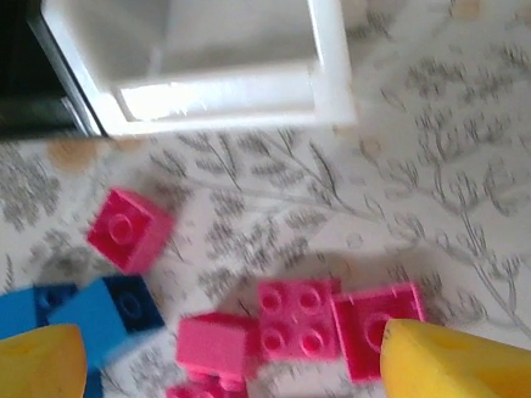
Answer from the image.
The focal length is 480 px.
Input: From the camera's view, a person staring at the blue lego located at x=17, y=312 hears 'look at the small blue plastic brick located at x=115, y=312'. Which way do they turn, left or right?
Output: Right.
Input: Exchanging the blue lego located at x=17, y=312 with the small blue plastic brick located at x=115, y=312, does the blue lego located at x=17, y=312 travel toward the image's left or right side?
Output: Right.
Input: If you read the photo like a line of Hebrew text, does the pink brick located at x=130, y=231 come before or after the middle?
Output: After.
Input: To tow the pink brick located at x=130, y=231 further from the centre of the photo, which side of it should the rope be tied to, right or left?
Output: Left.
